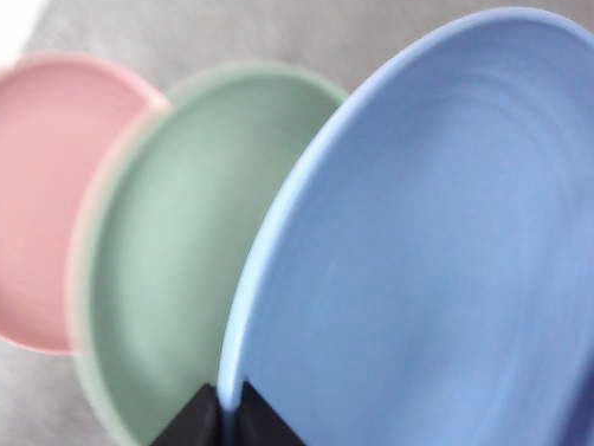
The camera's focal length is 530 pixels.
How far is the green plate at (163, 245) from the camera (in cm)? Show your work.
True size ~ 16.2 cm
Edge pixels: (97, 414), (257, 63)
Apparent size = sqrt((257 - 97)**2 + (414 - 63)**2) = 386 px
Distance = focal length * true size / apparent size = 530 * 16.2 / 386 = 22.2 cm
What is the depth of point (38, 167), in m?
0.361
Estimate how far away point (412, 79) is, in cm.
13.5
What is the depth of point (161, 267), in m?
0.237
